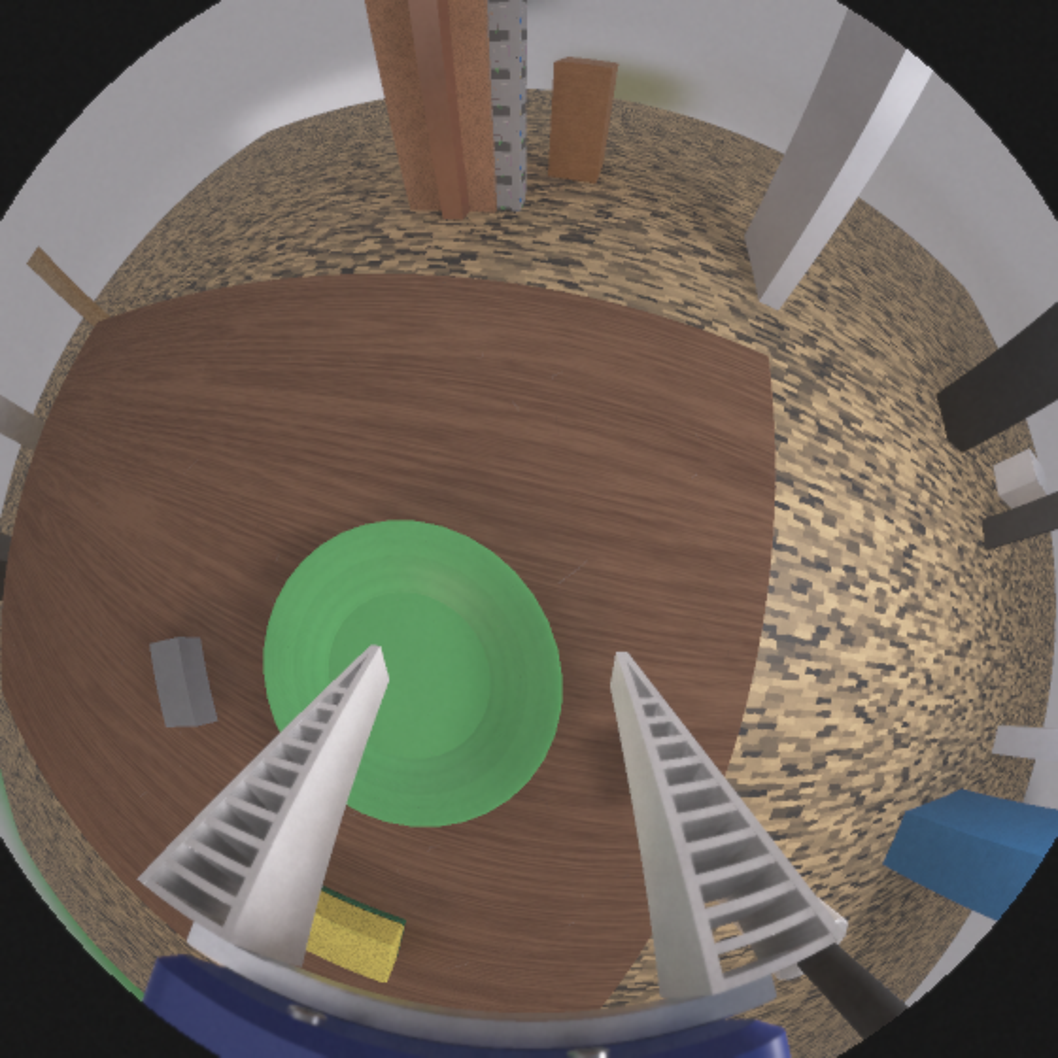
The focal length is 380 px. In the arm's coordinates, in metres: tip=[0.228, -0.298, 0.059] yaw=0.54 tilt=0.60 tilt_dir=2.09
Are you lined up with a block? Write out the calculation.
Block: at (182, 682)
Going straight down, the gripper lands at: (509, 645)
Gap right in the picture ≈ -0.238 m
Gap up in the picture ≈ -0.052 m
Picture right, in the arm's axes = (cos(yaw), sin(yaw)) = (cos(0.54), sin(0.54)) = (0.858, 0.514)
Picture up, in the arm's axes = (-sin(yaw), cos(yaw)) = (-0.514, 0.858)
Move = gap right · picture right + gap up · picture up = -0.238 · (0.858, 0.514) + (-0.052) · (-0.514, 0.858) = (-0.177, -0.167) m
New position = tip + move = (0.228, -0.298) + (-0.177, -0.167) = (0.051, -0.465) m
Distance to move = √((-0.177)² + (-0.167)²) = 0.243 m
Lined up (within 0.02 m)? 0.243 ≥ 0.02, so no
